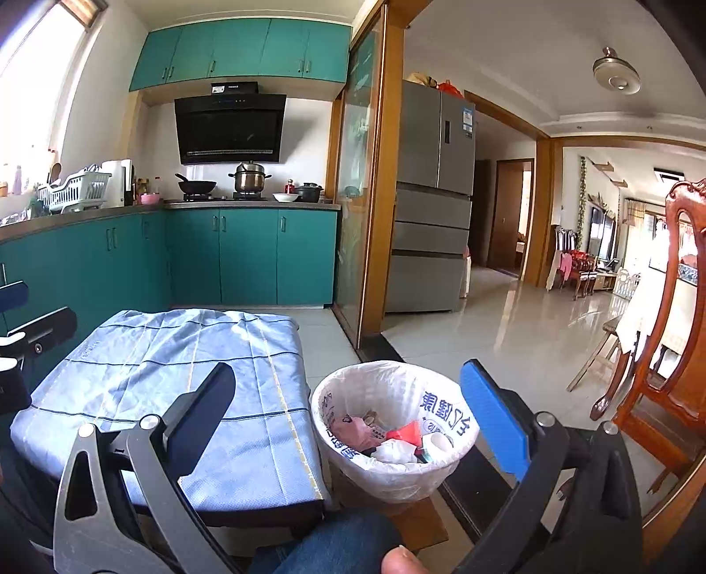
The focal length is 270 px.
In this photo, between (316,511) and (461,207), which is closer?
(316,511)

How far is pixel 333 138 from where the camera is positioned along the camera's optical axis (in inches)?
82.01

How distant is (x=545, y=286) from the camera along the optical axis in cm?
341.1

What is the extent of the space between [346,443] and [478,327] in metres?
1.828

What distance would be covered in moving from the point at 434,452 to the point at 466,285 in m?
2.440

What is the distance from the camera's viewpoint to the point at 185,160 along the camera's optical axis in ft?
5.907

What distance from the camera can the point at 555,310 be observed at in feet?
8.047

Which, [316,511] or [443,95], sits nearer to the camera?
[316,511]

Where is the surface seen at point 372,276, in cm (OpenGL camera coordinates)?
(12.8, 5.6, -152.4)

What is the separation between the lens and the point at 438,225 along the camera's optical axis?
1.929m

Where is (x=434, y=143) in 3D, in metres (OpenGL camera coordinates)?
(0.620, 1.051, -1.730)

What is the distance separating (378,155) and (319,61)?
116.4 cm

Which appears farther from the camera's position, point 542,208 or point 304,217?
point 542,208

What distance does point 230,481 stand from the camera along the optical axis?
0.226m

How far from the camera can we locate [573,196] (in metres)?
3.168

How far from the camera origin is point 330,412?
0.454m

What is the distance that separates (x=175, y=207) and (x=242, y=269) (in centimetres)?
66.6

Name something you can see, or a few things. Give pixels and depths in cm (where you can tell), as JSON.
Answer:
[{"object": "lined bin", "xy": [392, 468], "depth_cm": 28.4}, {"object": "trash", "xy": [388, 437]}]
